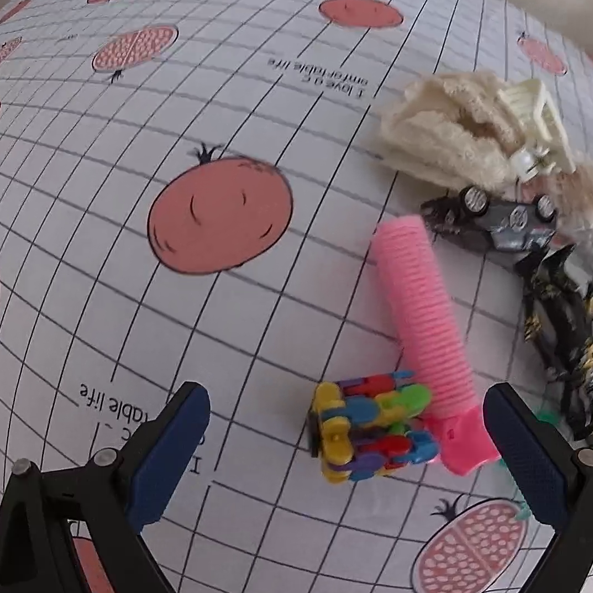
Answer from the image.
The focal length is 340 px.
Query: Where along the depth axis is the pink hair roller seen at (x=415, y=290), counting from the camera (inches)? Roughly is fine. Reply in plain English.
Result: Seen from the camera, the pink hair roller seen at (x=415, y=290) lies at a depth of 5 in.
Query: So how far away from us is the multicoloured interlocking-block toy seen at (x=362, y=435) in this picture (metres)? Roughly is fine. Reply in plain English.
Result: From the viewpoint of this photo, the multicoloured interlocking-block toy seen at (x=362, y=435) is 0.11 m away.
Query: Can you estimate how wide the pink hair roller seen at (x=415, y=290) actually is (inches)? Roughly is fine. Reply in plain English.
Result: The real-world width of the pink hair roller seen at (x=415, y=290) is close to 1 in.
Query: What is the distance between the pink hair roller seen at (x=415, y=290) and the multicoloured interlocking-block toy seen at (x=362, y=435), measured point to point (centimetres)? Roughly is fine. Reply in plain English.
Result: Between the pink hair roller seen at (x=415, y=290) and the multicoloured interlocking-block toy seen at (x=362, y=435), the distance is 6 cm.
